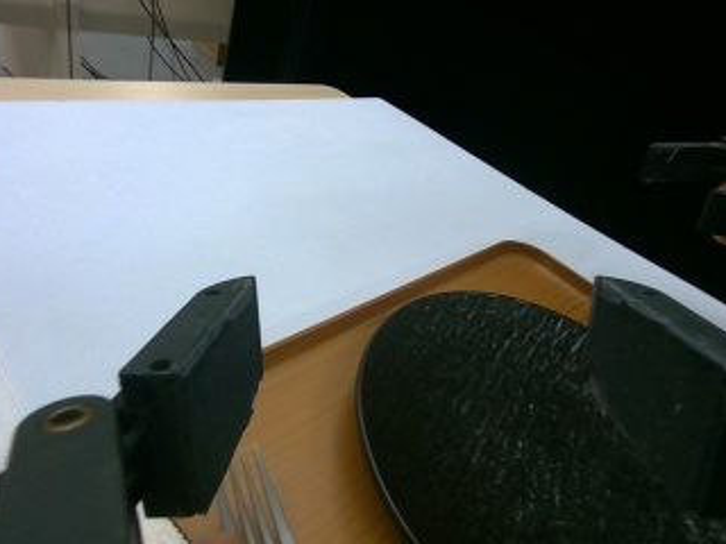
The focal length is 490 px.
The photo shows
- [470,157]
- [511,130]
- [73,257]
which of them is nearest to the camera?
[73,257]

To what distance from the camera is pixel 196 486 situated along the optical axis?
0.071 m

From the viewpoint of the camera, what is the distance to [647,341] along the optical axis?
79 mm

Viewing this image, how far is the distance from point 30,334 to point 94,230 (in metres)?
0.088

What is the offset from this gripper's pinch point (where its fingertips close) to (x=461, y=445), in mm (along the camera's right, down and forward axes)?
(32, 73, 115)

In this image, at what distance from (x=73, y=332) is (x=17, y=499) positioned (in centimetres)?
21.3

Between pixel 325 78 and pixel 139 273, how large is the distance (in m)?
1.313

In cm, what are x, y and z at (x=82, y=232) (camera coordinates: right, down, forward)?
(-16.4, -2.3, 29.4)

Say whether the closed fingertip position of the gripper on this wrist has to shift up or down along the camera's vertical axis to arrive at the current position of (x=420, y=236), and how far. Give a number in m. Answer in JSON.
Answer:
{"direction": "up", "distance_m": 0.037}

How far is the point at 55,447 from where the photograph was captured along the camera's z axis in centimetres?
5.7

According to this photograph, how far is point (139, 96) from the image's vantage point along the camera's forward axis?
494 mm

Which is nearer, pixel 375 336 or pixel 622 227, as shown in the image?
pixel 375 336

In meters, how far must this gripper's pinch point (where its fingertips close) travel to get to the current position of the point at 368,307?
0.183

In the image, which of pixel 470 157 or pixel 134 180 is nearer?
pixel 134 180

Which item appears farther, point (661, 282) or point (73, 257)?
point (661, 282)

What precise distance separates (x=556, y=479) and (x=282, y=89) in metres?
0.564

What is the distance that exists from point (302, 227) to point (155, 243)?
10.4 cm

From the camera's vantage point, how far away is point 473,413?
0.247 m

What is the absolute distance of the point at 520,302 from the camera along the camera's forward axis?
1.041 feet

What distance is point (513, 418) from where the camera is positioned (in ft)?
0.830

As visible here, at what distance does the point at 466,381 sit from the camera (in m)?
0.262

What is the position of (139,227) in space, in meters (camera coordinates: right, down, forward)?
(-0.139, -0.028, 0.313)

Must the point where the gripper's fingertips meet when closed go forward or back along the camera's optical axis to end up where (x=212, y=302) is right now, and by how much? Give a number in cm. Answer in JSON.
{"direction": "back", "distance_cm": 2.6}

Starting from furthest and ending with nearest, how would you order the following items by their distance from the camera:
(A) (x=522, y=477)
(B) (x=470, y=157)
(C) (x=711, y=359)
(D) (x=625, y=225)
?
1. (D) (x=625, y=225)
2. (B) (x=470, y=157)
3. (A) (x=522, y=477)
4. (C) (x=711, y=359)

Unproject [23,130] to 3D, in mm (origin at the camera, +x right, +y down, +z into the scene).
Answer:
(-243, -102, 362)

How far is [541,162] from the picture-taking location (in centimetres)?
109.1

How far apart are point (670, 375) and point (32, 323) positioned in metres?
0.258
